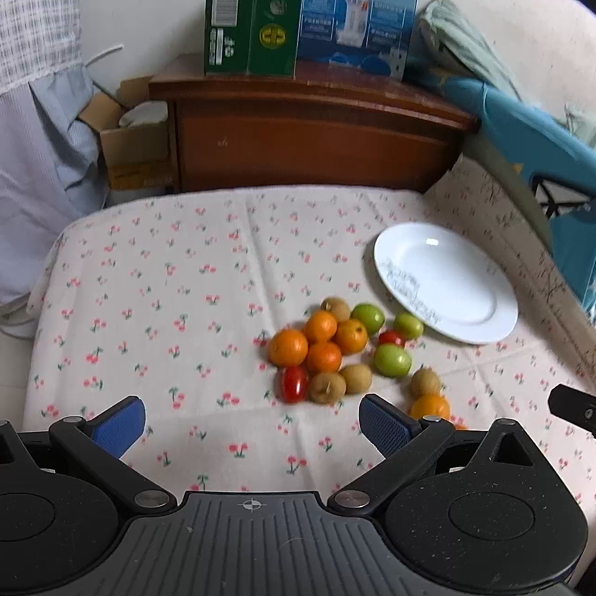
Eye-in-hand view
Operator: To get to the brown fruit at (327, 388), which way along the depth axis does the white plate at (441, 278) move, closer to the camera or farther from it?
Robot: Closer.
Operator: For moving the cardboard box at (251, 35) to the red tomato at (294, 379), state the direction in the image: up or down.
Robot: Down.
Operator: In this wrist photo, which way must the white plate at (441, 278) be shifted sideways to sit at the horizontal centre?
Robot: Left.
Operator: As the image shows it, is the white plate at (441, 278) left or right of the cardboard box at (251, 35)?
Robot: Right.
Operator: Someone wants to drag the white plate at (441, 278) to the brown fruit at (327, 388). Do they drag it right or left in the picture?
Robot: Left.
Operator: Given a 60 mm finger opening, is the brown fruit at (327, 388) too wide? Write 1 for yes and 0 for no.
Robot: 0
